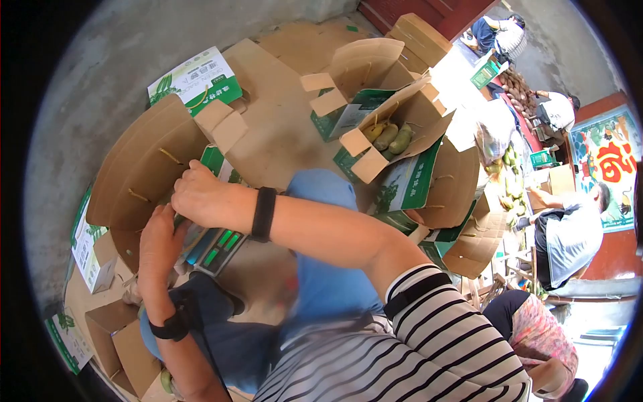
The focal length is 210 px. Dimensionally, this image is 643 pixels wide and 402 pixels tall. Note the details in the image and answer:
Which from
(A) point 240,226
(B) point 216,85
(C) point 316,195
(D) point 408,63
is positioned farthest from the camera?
(D) point 408,63

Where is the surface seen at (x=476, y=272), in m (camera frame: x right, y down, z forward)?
(0.452, 0.205, 0.531)

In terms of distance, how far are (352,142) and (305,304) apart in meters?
0.39

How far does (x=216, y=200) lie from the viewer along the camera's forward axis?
0.677 ft

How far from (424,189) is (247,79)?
871 mm

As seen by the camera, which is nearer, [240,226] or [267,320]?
[240,226]

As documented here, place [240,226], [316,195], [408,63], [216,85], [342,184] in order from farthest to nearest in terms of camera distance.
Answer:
1. [408,63]
2. [216,85]
3. [342,184]
4. [316,195]
5. [240,226]

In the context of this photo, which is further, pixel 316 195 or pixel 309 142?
pixel 309 142

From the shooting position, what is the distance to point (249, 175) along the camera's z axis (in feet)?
2.15

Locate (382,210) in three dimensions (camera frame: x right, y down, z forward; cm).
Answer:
(15.0, 0.4, 66.7)

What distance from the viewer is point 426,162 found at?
0.52m

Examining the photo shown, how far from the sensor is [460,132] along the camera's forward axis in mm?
1053

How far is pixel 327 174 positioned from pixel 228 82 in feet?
2.09

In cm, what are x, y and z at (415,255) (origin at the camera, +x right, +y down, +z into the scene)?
(9.6, 5.7, 23.4)

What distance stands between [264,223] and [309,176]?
0.367ft

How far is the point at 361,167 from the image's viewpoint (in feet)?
1.72

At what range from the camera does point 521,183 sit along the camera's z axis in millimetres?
1098

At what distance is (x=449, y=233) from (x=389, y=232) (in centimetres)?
37.2

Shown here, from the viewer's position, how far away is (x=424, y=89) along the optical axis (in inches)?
25.02

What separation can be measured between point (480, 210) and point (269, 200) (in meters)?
0.81

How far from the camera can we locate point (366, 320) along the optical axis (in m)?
0.36

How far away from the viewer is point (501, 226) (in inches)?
22.87

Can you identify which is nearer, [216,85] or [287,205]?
[287,205]
